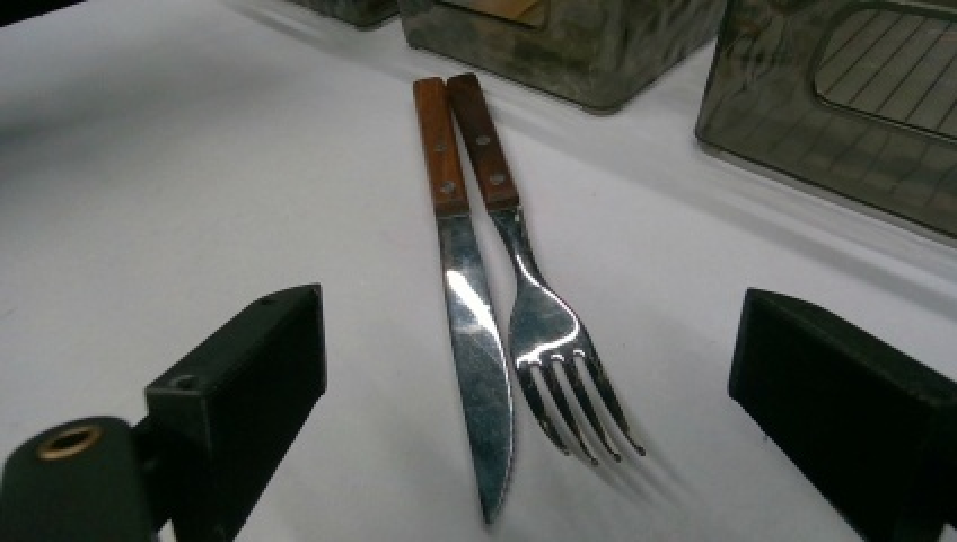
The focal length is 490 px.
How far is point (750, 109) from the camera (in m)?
0.17
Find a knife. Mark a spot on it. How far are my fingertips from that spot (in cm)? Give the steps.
Where the fingertips would meet: pixel (516, 300), depth ≈ 11.2 cm
Knife: pixel (484, 385), depth ≈ 13.8 cm
Ahead = object depth - fingertip depth = 13.8 - 11.2 = 2.6 cm
Right of the fingertips ≈ -0.7 cm
Down from the fingertips ≈ 2.5 cm
Distance = √(ahead² + right² + down²) = √(2.6² + (-0.7)² + 2.5²) = 3.7 cm
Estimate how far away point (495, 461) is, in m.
0.12
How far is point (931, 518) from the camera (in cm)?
5.8
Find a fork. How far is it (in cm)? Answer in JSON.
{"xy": [549, 342], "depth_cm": 14.6}
